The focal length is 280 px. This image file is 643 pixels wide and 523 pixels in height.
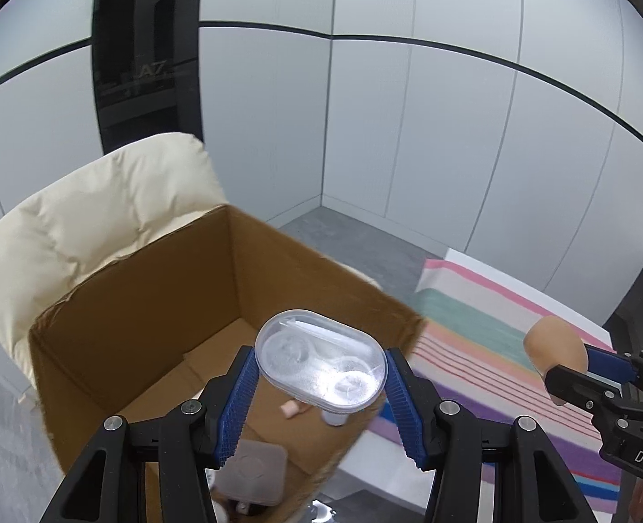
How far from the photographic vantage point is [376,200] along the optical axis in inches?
57.71

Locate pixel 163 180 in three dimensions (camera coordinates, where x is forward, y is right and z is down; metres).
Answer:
(0.424, -0.278, -0.148)

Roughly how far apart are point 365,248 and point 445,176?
0.534 metres

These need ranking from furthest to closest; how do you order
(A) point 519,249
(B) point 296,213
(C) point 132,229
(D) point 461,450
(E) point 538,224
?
(B) point 296,213
(A) point 519,249
(E) point 538,224
(C) point 132,229
(D) point 461,450

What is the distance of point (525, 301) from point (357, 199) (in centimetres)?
115.8

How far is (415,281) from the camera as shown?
1219 mm

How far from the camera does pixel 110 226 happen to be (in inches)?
14.58

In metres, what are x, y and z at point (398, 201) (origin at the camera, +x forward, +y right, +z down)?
(1.379, 0.398, -0.312)

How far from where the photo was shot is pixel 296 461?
0.934 ft

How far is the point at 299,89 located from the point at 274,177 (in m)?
0.456

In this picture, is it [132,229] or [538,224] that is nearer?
[132,229]

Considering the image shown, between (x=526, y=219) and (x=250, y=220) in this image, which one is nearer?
(x=250, y=220)

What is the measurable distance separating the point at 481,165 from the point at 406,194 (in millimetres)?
419

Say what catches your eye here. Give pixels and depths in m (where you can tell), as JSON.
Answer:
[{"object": "white bottle", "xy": [335, 417]}, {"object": "dark tall cabinet", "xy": [148, 67]}, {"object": "open cardboard box", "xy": [148, 303], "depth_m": 0.289}, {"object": "grey square case", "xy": [252, 471], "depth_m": 0.244}, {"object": "cream padded chair", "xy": [93, 216], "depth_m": 0.341}, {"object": "clear oval plastic case", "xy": [320, 362]}]

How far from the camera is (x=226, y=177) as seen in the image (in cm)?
106.4

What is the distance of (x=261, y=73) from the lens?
0.931 metres

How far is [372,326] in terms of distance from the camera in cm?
27.5

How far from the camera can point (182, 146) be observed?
1.452ft
